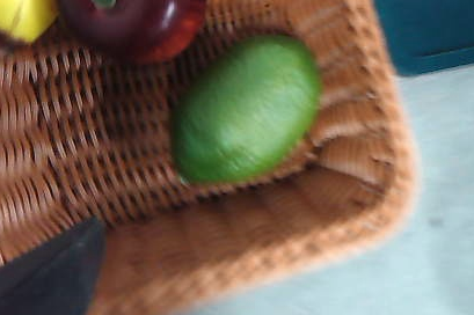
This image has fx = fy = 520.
L/R of the wicker basket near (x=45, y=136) w.r.t. gripper	Left
gripper advance to level with the wicker basket	13 cm
